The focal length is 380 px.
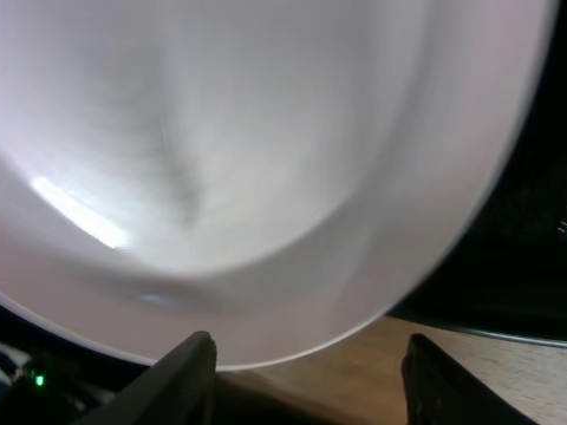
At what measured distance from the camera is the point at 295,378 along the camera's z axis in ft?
0.668

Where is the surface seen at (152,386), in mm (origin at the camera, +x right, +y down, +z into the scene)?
(-22, 30, 67)

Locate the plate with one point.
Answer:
[228,154]

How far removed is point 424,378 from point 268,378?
157mm

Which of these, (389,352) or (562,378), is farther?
(389,352)

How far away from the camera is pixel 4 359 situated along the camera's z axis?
0.295 meters

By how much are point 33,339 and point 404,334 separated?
0.270m

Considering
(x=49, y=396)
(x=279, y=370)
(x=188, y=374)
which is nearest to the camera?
(x=188, y=374)

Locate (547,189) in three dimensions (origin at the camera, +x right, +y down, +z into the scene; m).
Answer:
(0.071, -0.006, 0.099)

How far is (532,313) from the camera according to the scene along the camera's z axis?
0.104 m

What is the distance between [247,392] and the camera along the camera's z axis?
237 millimetres

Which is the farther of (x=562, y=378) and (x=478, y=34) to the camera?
(x=562, y=378)

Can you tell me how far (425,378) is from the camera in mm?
77

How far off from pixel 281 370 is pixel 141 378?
0.148m

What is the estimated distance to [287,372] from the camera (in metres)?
0.204

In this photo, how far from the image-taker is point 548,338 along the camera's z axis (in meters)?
0.099

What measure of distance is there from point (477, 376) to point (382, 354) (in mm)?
39

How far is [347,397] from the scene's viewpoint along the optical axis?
19.4 centimetres
